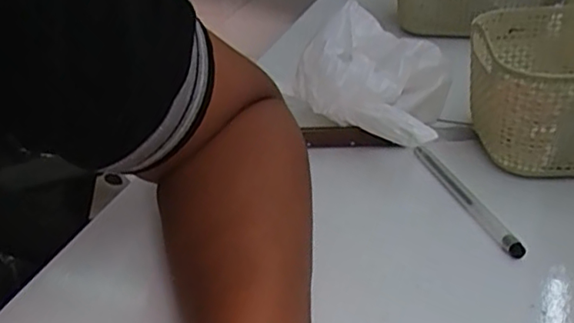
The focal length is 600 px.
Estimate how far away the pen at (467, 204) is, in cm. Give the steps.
Opposite edges: (414, 147), (522, 257)
True size across the line of sight ≈ 10.2 cm
Size in pixels = √((522 - 414)² + (257 - 147)²) = 154 px
Depth = focal length · true size / size in pixels = 600 · 10.2 / 154 = 39.7 cm
